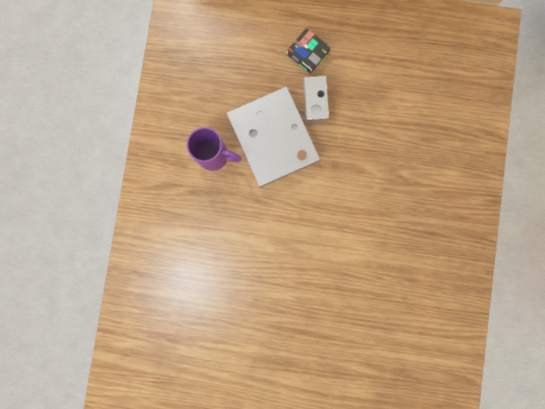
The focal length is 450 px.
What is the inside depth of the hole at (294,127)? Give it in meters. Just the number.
0.01
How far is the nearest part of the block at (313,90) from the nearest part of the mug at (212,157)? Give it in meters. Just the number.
0.16
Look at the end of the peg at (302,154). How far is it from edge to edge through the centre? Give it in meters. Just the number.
0.02
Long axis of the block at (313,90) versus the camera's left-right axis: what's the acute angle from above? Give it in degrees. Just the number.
87
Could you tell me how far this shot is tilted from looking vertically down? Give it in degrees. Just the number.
5
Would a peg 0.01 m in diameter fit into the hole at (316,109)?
yep
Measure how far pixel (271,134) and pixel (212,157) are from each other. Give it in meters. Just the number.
0.14
